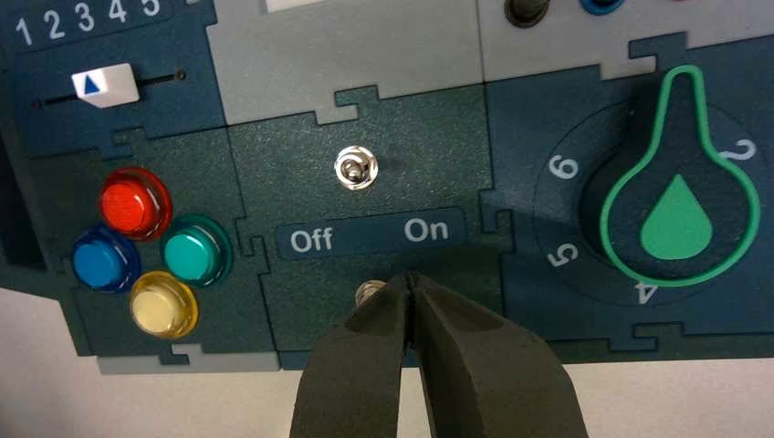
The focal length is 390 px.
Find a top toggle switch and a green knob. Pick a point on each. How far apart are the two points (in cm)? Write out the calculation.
Top toggle switch: pixel (354, 168), depth ≈ 14.7 cm
Green knob: pixel (677, 203), depth ≈ 11.2 cm
Offset across the image ≈ 9.8 cm
Depth offset = 14.7 - 11.2 = 3.5 cm
Distance = √(offset across the image² + depth offset²) = √(9.8² + 3.5²) = 10.4 cm
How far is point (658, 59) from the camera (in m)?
0.123
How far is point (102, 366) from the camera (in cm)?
19.2
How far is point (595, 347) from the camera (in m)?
0.147
